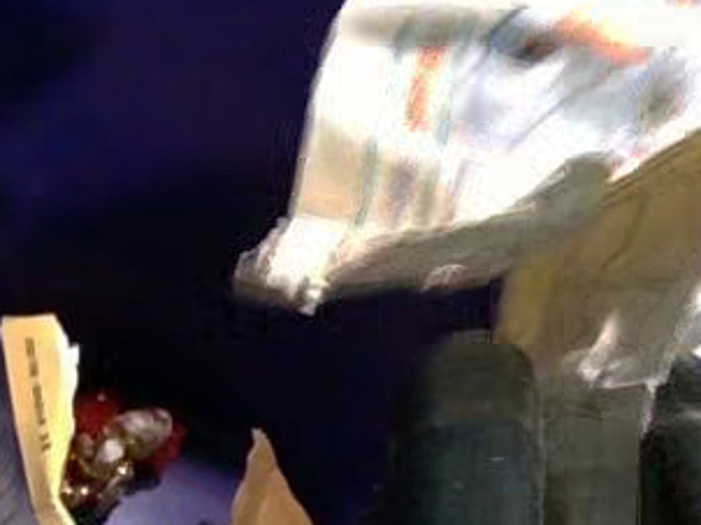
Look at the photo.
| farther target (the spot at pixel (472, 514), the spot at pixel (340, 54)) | spot at pixel (340, 54) |
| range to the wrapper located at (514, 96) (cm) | 11.4 |
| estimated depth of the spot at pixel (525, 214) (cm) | 10.2 |
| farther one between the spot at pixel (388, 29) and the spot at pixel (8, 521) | spot at pixel (8, 521) |
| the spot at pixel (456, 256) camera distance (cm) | 10.8 |
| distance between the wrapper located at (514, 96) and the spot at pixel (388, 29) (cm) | 2.0 |
